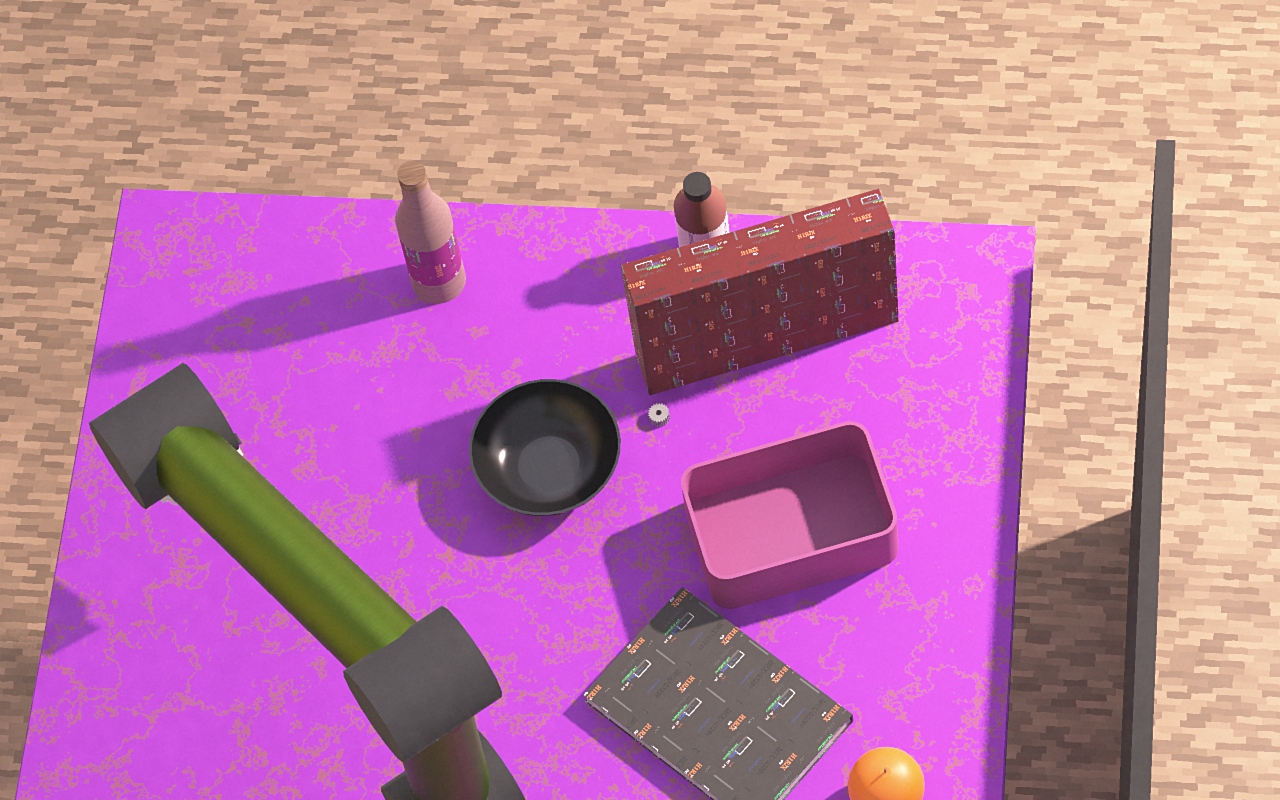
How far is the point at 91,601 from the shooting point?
4238 millimetres

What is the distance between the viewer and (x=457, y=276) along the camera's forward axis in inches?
171.08

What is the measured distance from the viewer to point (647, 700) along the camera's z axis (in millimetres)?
4113

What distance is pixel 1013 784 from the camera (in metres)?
4.83

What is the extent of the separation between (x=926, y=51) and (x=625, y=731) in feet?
4.91

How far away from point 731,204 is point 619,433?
1054mm

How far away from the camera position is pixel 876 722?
4103 mm

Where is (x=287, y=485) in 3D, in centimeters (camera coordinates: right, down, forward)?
(-37.9, 9.2, 428.3)

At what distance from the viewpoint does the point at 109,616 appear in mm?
4228

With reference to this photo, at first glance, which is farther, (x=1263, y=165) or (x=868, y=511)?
(x=1263, y=165)

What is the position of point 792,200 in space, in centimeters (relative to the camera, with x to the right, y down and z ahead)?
(20.0, -26.1, 522.7)

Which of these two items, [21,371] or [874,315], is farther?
[21,371]

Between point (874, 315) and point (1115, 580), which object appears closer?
point (874, 315)

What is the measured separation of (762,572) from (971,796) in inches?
12.37

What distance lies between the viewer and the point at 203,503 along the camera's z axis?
3.76 metres

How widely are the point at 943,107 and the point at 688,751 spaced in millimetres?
1449

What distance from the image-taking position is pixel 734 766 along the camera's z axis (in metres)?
4.07
